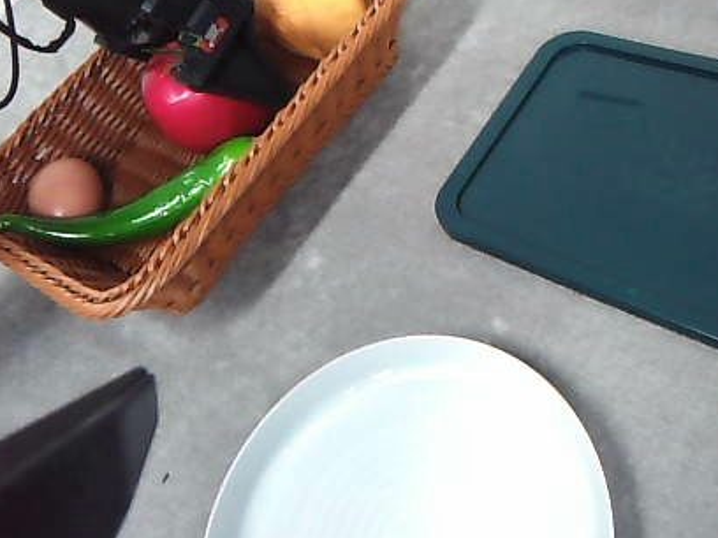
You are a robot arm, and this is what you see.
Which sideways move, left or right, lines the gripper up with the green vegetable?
Left

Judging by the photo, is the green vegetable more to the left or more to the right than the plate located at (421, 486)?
Left

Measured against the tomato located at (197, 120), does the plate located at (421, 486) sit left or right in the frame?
Right

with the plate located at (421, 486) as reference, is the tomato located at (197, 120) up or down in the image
Up

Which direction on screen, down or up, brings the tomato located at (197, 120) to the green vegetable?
Down

